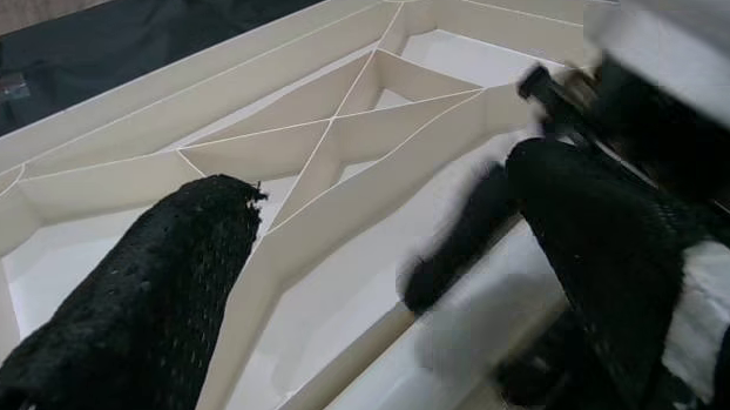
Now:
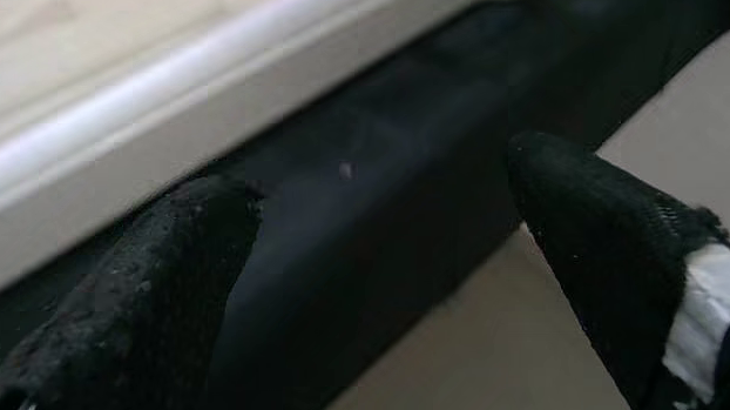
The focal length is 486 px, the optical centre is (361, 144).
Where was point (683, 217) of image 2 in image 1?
on the gripper
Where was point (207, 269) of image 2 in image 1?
on the gripper
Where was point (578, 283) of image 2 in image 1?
on the gripper
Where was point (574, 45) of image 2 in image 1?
out of view
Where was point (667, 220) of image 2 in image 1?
on the gripper
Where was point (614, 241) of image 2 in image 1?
on the gripper
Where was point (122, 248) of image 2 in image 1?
on the gripper
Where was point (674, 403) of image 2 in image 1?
on the gripper
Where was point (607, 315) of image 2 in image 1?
on the gripper
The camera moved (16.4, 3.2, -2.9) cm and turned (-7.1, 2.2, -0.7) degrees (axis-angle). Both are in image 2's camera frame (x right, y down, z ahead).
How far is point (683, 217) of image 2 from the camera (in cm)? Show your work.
In image 1: it moves with the camera, so can't triangulate
Depth by eye ≈ 6.2 cm
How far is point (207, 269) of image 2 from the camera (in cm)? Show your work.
In image 1: it moves with the camera, so can't triangulate
Depth by eye ≈ 7.7 cm
